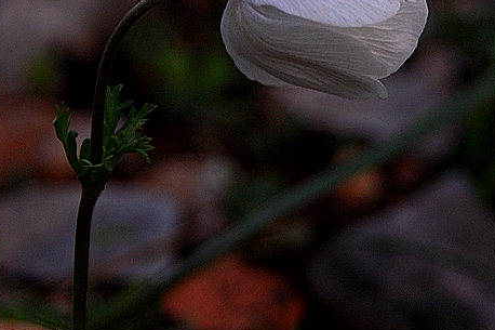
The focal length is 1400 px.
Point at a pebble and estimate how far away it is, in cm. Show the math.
Location: (237, 303)
Edges: (165, 295), (304, 311)
Size in pixels = √((304 − 165)² + (311 − 295)²) = 140 px
Actual size ≈ 4.5 cm
Distance = focal length × actual size / size in pixels = 1400 × 4.5 / 140 = 45.0 cm
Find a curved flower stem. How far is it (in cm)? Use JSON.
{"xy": [85, 226], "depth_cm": 24.6}
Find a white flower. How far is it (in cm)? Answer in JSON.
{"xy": [326, 1], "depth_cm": 23.6}
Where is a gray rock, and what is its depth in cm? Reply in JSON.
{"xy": [451, 289], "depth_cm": 43.5}
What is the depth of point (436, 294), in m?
0.43
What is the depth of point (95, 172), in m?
0.24
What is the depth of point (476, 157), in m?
0.51
